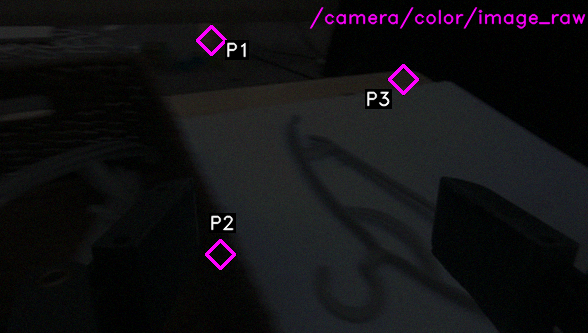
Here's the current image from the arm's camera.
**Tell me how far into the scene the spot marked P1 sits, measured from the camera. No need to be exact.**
As far as I can tell, the spot marked P1 is 2.1 meters from the camera.

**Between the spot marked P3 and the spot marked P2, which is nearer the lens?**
Of the spot marked P2 and the spot marked P3, nearest the camera position is the spot marked P2.

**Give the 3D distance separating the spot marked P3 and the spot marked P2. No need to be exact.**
The vector from the spot marked P3 to the spot marked P2 has a length of 0.7 meters.

